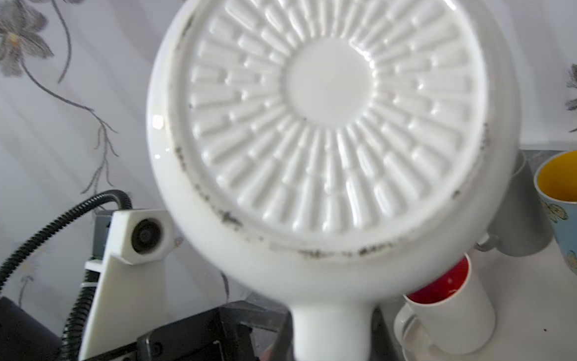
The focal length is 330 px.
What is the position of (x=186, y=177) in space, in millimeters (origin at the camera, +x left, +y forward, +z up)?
(21, 74, 1)

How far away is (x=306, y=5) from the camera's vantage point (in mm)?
79

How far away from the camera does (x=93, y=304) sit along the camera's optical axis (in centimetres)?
23.1

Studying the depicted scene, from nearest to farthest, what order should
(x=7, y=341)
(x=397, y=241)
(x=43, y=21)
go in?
(x=397, y=241) < (x=7, y=341) < (x=43, y=21)

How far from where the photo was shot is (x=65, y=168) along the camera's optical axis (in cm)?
65.4

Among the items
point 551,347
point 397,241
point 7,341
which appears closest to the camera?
point 397,241

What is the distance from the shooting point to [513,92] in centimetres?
6.9

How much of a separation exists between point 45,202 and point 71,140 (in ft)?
0.347

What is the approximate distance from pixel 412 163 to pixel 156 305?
22.9 centimetres

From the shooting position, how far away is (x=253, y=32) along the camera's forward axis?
0.081 meters

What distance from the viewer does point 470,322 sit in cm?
35.1

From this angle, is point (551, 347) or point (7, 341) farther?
point (551, 347)

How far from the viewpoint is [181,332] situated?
0.789 feet

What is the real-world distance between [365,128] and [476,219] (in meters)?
0.030

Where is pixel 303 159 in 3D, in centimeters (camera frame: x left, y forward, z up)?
(-0.4, 7.4, 0.5)

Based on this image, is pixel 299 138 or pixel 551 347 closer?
pixel 299 138

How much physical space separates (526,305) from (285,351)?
0.407m

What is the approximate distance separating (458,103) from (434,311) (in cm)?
33.6

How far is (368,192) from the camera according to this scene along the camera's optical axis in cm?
7.1

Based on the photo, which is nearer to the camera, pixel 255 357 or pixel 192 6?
pixel 192 6

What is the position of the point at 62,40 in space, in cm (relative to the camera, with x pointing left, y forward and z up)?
(39.4, 62.7, 23.5)

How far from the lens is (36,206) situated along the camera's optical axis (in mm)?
646
